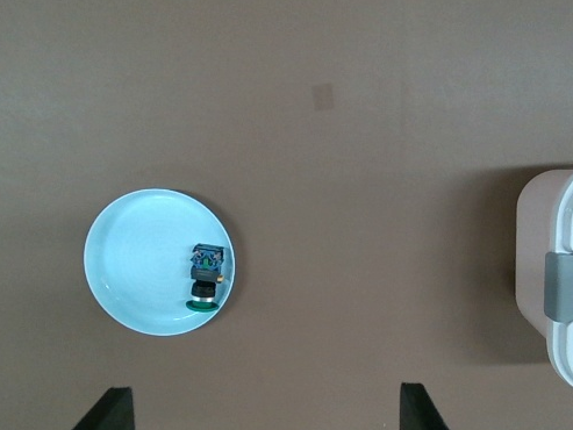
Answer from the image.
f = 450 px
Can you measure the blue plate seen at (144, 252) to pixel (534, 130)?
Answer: 49.8 cm.
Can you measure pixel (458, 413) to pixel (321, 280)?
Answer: 26.1 cm.
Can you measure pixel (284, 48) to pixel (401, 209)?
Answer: 23.8 cm.
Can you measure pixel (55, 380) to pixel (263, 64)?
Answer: 49.1 cm.
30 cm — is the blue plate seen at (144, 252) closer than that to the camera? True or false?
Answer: False.
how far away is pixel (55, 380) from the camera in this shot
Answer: 59.9 cm.
